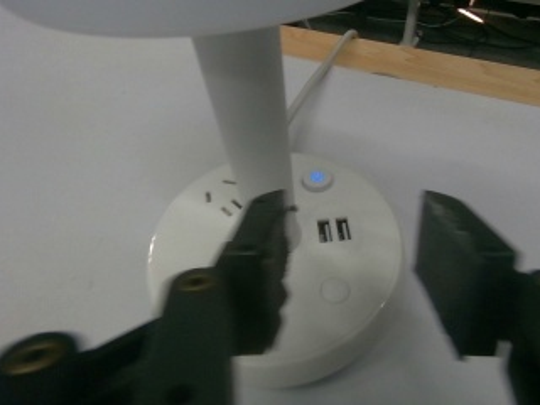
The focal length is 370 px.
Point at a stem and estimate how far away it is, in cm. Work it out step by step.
Position in the image: (242, 118)
Edges: (217, 120), (286, 114)
Size in pixels = √((286 − 217)² + (120 − 114)²) = 69 px
Actual size ≈ 2.1 cm
Depth = focal length × actual size ÷ size in pixels = 370 × 2.1 ÷ 69 = 11.3 cm
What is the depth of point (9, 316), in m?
0.17
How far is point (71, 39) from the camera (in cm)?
35.8
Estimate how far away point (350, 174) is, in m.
0.19
